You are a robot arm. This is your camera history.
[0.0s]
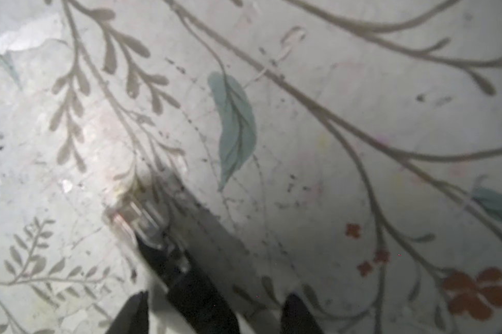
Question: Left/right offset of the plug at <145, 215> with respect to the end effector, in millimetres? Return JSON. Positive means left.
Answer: {"left_mm": 17}

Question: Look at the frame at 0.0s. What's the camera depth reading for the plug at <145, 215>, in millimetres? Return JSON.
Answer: {"estimate_mm": 93}

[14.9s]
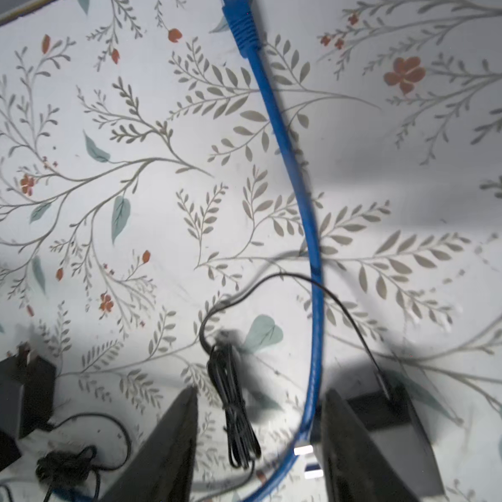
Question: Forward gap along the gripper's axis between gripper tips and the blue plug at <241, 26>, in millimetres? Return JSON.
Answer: {"estimate_mm": 111}

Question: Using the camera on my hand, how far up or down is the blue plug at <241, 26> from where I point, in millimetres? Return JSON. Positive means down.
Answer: {"down_mm": -114}

